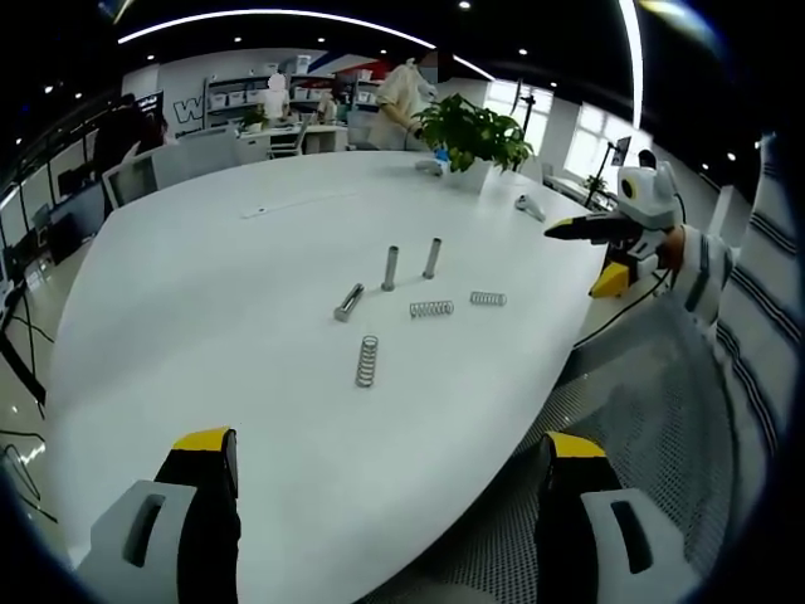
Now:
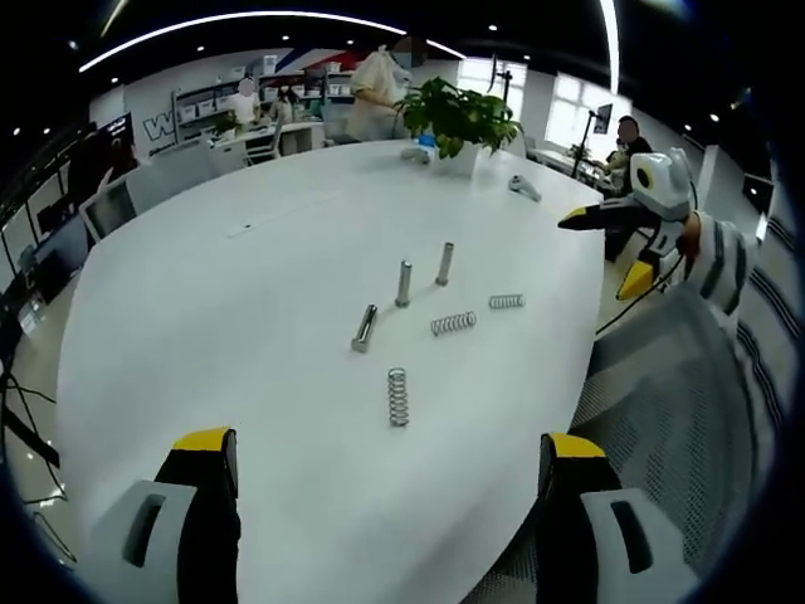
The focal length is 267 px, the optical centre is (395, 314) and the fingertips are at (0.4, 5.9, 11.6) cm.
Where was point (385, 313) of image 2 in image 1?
[371, 293]
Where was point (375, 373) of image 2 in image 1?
[351, 340]
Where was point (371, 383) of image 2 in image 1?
[346, 347]
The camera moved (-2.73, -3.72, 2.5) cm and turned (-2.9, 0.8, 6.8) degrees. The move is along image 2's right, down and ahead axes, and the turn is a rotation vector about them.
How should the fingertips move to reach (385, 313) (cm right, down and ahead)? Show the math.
Match in image 1: (371, 293)
Lens distortion: small
Corrected for the turn = (371, 293) rotated by (2.9, -0.8, -6.8) degrees = (364, 283)
Parallax in y = 283 − 313 = -30 px
Pixels from centre = 283 − 314 = -31 px
Depth = (focal length × move down − pixels from centre × move ahead) / parallax = (267 × (-3.72) − (-31) × 2.5) / (-30) = (-993.24 − (-77.5)) / (-30) = -915.74 / (-30) = 30.5 cm
Right of the camera = (x − centre x) × depth / focal length = (385 − 395) × 30.5 / 267 = -1.1 cm
Down from the camera = (y − centre y) × depth / focal length = (313 − 314) × 30.5 / 267 = -0.1 cm
Offset = (right, down, depth) − fingertips = (-1.1, -0.1, 30.5) − (0.4, 5.9, 11.6) = (-1.5, -6.0, 18.9) cm
If I closed now, would that point be between the fingertips? no
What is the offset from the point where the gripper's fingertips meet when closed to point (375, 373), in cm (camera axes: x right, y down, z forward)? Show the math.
Match in image 1: (351, 340)
Lens distortion: small
Corrected for the turn = (351, 340) rotated by (2.9, -0.8, -6.8) degrees = (350, 332)
Parallax in y = 332 − 373 = -41 px
Pixels from centre = 332 − 314 = 18 px
Depth = (focal length × move down − pixels from centre × move ahead) / parallax = (267 × (-3.72) − 18 × 2.5) / (-41) = (-993.24 − 45) / (-41) = -1038.24 / (-41) = 25.3 cm
Right of the camera = (x − centre x) × depth / focal length = (375 − 395) × 25.3 / 267 = -1.9 cm
Down from the camera = (y − centre y) × depth / focal length = (373 − 314) × 25.3 / 267 = 5.6 cm
Offset = (right, down, depth) − fingertips = (-1.9, 5.6, 25.3) − (0.4, 5.9, 11.6) = (-2.3, -0.3, 13.7) cm
If I closed now, would that point be between the fingertips? no
